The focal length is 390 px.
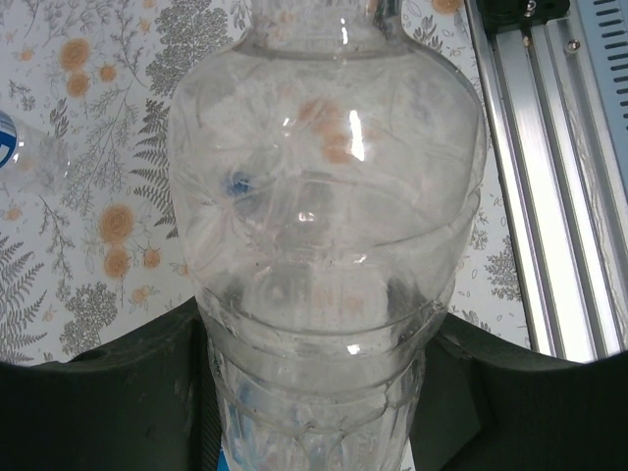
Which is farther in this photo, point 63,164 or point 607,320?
point 63,164

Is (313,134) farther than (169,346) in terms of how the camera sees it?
Yes

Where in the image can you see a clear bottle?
(324, 196)

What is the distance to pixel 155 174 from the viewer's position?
1.295 feet

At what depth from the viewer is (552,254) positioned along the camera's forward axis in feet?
1.030

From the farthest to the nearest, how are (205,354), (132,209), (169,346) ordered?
(132,209)
(205,354)
(169,346)

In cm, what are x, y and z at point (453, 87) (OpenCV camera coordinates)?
(13.3, -13.7, 35.3)

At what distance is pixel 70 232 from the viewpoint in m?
0.403

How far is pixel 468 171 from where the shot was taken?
0.337 meters

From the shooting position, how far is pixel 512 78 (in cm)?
34.4

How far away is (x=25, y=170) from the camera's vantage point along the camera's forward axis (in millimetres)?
373

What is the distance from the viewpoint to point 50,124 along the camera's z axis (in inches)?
16.96

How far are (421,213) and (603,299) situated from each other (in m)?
0.157

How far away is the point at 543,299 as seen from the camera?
310 millimetres

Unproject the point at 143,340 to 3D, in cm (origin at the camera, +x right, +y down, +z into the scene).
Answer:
(-3.8, 2.3, 8.6)

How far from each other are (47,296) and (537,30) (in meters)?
0.543

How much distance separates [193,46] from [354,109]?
198 millimetres

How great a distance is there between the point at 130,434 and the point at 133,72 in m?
0.446
